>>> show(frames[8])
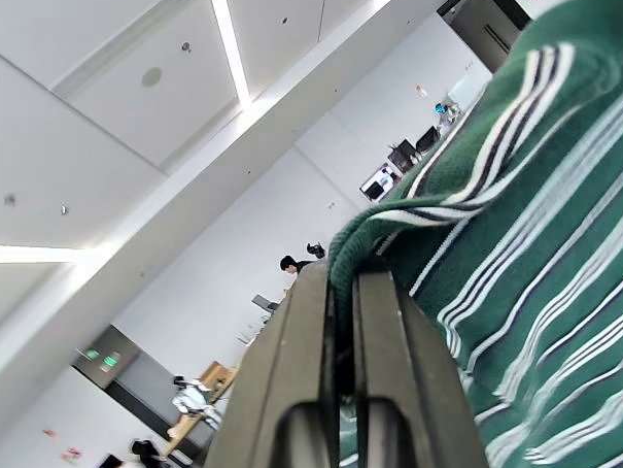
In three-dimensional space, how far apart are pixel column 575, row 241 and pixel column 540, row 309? 30 mm
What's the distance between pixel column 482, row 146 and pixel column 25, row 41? 2145 mm
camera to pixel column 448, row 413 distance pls 52 mm
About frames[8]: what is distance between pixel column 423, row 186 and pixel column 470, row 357 80 mm
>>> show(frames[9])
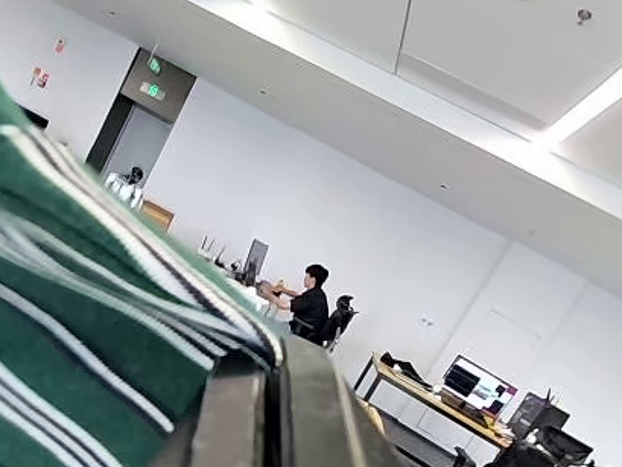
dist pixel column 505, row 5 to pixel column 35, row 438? 2704 mm
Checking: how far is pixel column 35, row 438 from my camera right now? 97 mm
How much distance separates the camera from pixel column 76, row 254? 91 mm
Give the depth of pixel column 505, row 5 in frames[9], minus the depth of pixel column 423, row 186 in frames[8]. 2278 mm
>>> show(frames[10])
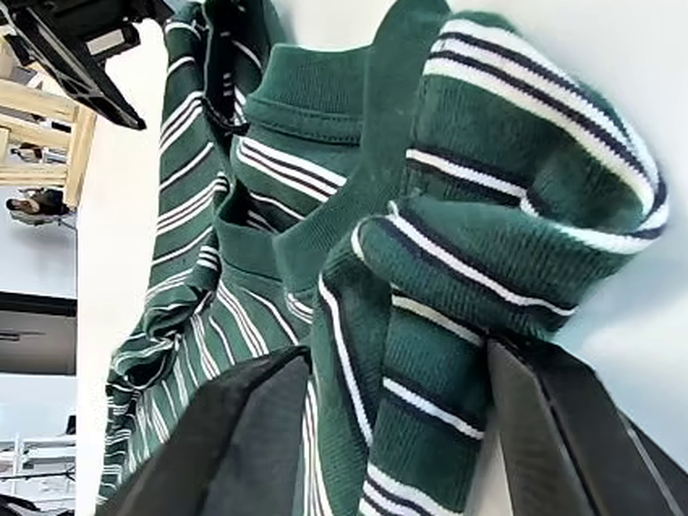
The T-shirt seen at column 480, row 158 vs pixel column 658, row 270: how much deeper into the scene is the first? 20 mm
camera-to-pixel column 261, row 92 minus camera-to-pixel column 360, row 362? 72 mm
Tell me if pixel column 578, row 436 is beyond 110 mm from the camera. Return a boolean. False
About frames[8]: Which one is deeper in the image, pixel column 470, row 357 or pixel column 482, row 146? Pixel column 470, row 357
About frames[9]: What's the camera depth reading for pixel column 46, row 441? 96 mm
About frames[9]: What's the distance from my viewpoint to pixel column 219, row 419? 65 mm
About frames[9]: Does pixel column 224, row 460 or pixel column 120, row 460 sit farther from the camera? Pixel column 120, row 460
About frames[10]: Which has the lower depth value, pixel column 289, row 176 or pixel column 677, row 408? Pixel column 677, row 408
